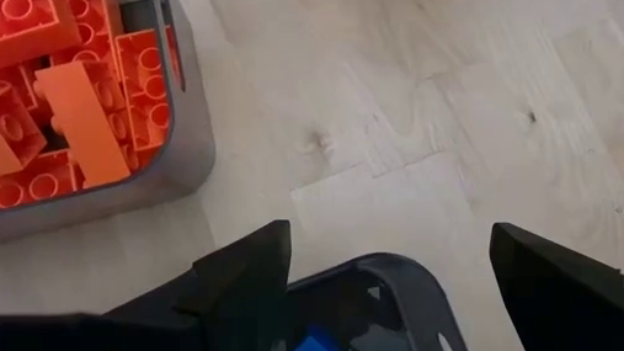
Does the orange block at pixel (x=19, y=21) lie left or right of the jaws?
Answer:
left
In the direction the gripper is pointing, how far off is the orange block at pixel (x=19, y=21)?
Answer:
10 cm
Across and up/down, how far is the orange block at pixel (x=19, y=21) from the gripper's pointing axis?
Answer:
17 cm to the left and 5 cm up
